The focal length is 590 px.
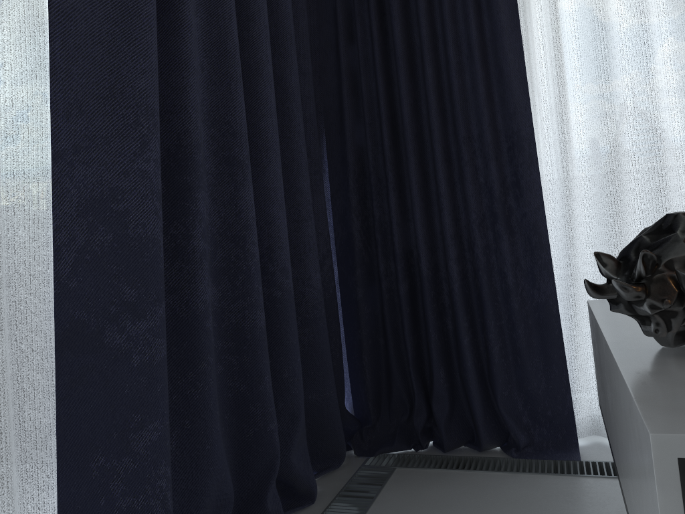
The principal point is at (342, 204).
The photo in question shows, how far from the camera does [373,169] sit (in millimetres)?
1934

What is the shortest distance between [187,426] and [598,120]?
1430 millimetres

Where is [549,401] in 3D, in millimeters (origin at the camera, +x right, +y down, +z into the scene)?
(615, 585, 1755)

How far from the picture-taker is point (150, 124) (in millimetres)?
1067

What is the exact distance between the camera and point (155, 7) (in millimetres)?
1117

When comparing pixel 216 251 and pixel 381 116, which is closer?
pixel 216 251

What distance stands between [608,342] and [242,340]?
0.82m

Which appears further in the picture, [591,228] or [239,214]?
[591,228]

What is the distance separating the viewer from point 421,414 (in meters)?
1.84

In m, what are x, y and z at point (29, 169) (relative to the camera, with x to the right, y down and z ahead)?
(-0.47, -0.05, 0.89)

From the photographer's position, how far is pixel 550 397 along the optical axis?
1.75m

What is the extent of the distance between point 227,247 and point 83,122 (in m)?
0.46

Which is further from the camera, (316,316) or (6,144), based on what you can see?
(316,316)

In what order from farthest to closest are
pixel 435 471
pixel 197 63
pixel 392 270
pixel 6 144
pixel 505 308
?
pixel 392 270 → pixel 505 308 → pixel 435 471 → pixel 197 63 → pixel 6 144

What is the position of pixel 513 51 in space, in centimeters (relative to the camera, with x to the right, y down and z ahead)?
(53, -47, 182)

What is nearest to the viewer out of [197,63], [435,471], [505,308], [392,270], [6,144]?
[6,144]

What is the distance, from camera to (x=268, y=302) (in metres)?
1.48

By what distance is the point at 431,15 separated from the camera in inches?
75.6

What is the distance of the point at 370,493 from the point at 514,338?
62 cm

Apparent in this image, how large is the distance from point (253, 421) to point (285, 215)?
502 millimetres

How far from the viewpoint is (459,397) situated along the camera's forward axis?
1868 millimetres

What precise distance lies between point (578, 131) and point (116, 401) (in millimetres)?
1534

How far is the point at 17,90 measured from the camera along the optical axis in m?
0.89
